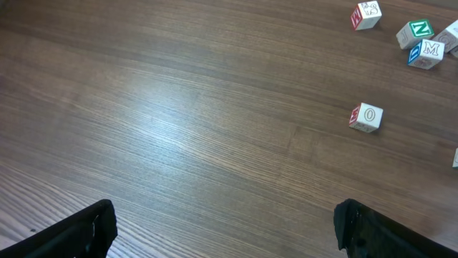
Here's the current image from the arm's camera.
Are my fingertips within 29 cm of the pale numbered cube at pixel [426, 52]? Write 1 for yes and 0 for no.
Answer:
0
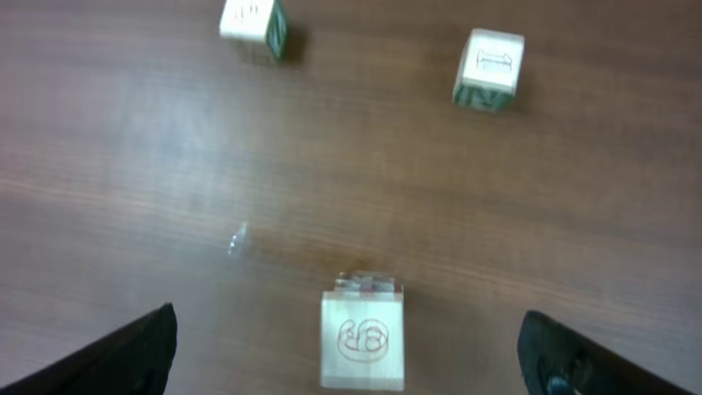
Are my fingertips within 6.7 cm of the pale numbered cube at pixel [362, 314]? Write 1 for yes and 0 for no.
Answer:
1
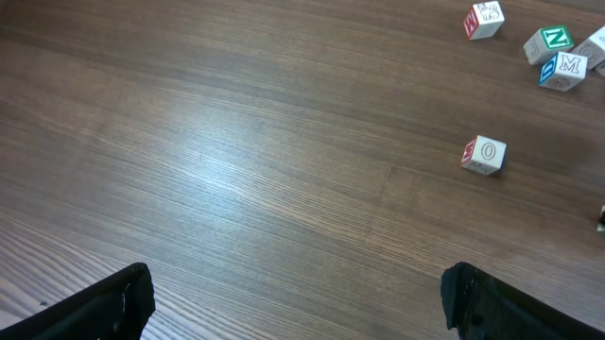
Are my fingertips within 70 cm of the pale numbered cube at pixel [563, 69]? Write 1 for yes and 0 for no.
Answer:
1
